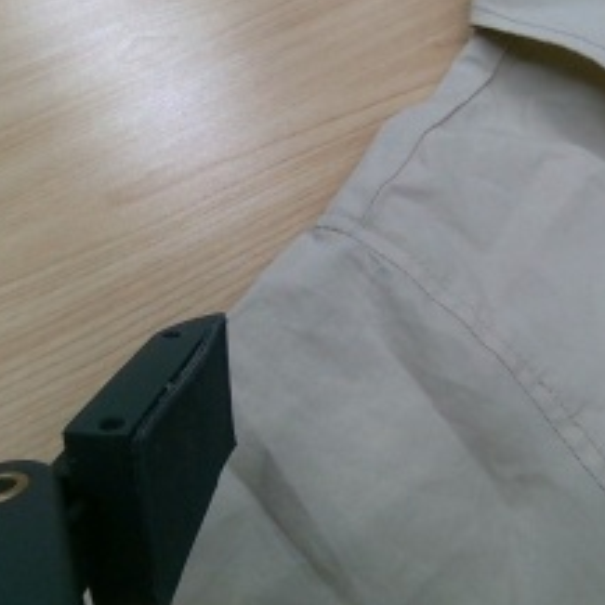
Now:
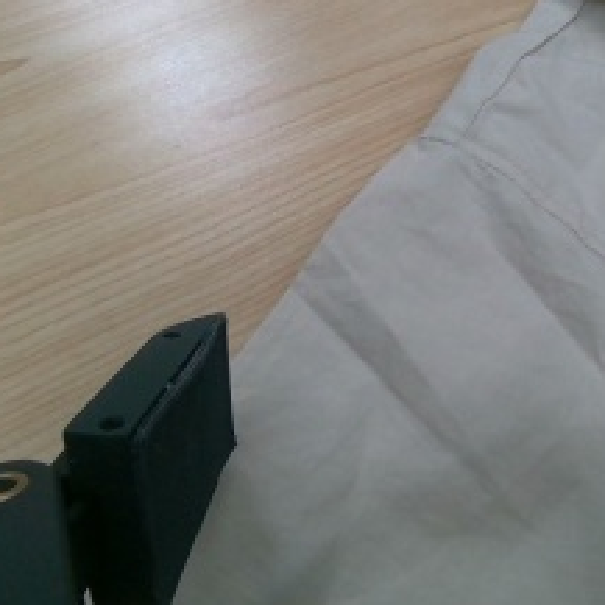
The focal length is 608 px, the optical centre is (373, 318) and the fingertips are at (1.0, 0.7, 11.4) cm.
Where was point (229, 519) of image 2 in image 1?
out of view
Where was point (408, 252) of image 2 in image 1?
[293, 358]
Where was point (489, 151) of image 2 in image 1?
[384, 241]
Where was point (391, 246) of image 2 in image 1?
[275, 353]
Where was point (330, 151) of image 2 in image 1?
[230, 238]
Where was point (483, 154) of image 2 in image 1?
[378, 244]
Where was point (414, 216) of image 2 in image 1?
[301, 317]
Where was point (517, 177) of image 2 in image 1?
[411, 268]
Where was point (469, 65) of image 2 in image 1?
[373, 141]
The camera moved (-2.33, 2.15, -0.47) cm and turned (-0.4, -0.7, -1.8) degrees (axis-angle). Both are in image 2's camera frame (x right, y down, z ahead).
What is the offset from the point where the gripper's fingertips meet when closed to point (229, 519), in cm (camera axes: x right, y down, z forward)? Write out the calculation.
Same point in image 1: out of view, so can't triangulate
Depth by eye ≈ 11.1 cm
Right of the camera = (x − centre x) × depth / focal length = (229 − 373) × 11.1 / 608 = -2.6 cm
Down from the camera = (y − centre y) × depth / focal length = (519 − 318) × 11.1 / 608 = 3.7 cm
Offset = (right, down, depth) − fingertips = (-2.6, 3.7, 11.1) − (1.0, 0.7, 11.4) = (-3.6, 3.0, -0.3) cm
Between the fingers? no
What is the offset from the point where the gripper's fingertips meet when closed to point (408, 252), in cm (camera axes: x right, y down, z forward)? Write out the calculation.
Same point in image 1: (293, 358)
Lens distortion: small
Corrected for the turn = (293, 358) rotated by (0.4, 0.7, 1.8) degrees = (299, 351)
Disparity in x = 299 − 408 = -109 px
Pixels from centre = 299 − 373 = -74 px
Depth = (focal length × move right − pixels from centre × move ahead) / disparity = (608 × (-2.33) − (-74) × (-0.47)) / (-109) = (-1416.64 − 34.78) / (-109) = -1451.42 / (-109) = 13.3 cm
Right of the camera = (x − centre x) × depth / focal length = (408 − 373) × 13.3 / 608 = 0.8 cm
Down from the camera = (y − centre y) × depth / focal length = (252 − 318) × 13.3 / 608 = -1.4 cm
Offset = (right, down, depth) − fingertips = (0.8, -1.4, 13.3) − (1.0, 0.7, 11.4) = (-0.2, -2.1, 1.9) cm
Between the fingers? no
